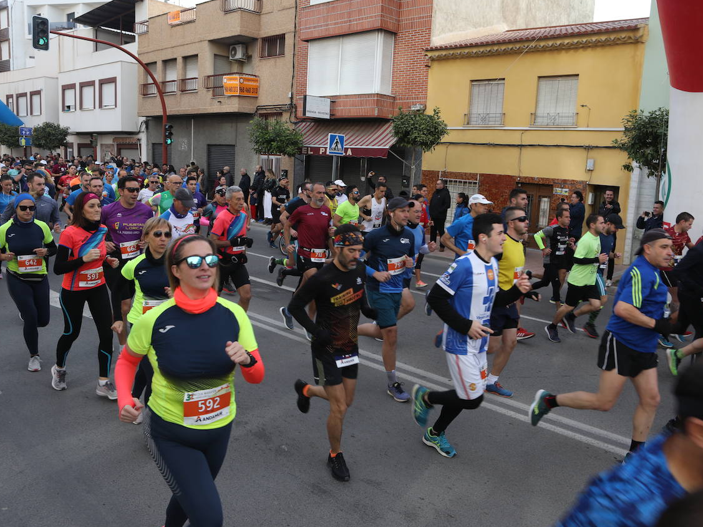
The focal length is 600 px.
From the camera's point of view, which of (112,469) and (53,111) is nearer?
(112,469)

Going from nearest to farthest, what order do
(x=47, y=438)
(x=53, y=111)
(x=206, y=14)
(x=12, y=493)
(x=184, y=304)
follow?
(x=184, y=304) → (x=12, y=493) → (x=47, y=438) → (x=206, y=14) → (x=53, y=111)

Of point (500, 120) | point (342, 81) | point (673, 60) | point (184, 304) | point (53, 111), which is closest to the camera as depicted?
point (184, 304)

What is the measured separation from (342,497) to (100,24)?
43056 millimetres

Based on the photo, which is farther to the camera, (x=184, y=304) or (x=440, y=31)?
(x=440, y=31)

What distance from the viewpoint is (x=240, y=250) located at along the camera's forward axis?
7801mm

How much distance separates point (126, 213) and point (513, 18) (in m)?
21.2

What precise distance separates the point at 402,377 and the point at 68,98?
142 feet

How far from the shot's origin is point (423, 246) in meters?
8.05

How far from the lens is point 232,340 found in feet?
10.1

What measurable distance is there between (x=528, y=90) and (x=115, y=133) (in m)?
28.8

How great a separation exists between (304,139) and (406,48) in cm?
574

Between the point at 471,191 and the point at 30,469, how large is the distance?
1719cm

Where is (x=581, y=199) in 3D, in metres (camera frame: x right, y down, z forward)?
(5.32, -1.47, 13.82)

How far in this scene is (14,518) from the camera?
12.5 feet

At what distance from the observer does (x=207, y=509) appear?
2815mm

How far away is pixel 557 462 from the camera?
4.67 metres

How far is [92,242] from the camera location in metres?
5.67

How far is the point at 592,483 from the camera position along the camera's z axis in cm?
162

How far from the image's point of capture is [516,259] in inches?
247

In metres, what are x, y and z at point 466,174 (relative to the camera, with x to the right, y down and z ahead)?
(3.83, -2.95, 19.88)

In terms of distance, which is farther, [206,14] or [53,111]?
[53,111]

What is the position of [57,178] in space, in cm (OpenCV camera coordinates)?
(-1011, -292, 2106)
